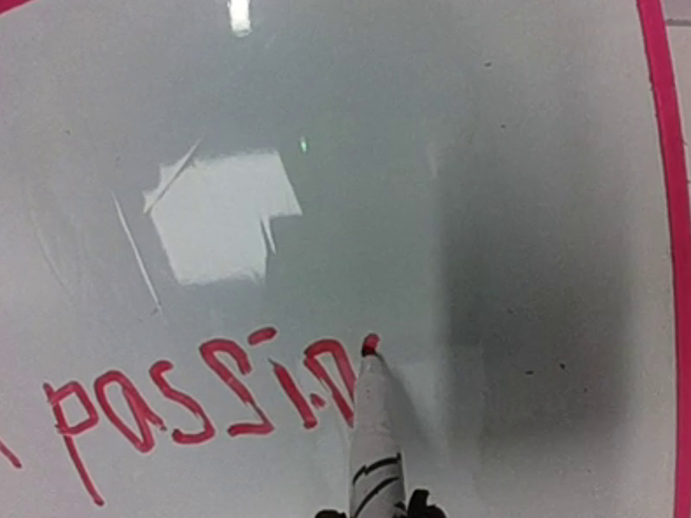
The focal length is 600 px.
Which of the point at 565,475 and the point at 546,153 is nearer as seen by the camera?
the point at 546,153

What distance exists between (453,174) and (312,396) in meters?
0.064

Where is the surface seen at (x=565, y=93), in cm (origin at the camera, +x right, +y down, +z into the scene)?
(4.8, -3.6, 12.3)

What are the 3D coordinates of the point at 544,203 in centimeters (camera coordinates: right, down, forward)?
(4.5, -1.2, 13.0)

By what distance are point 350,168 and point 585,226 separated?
5.5cm

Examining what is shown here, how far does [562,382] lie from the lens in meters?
0.142

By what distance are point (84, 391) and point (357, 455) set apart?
0.272ft

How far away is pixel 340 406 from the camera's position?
147 mm

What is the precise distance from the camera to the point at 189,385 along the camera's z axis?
0.486 ft

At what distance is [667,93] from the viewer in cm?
12.0

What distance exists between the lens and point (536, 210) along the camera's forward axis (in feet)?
0.428

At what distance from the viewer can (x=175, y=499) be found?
159 mm

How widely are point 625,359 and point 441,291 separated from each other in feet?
0.169

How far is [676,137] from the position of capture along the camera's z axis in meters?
0.123

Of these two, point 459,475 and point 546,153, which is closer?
point 546,153

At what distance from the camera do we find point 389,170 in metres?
0.130

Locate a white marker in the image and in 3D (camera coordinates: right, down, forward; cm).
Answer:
(375,450), at (0.5, 3.6, 11.0)
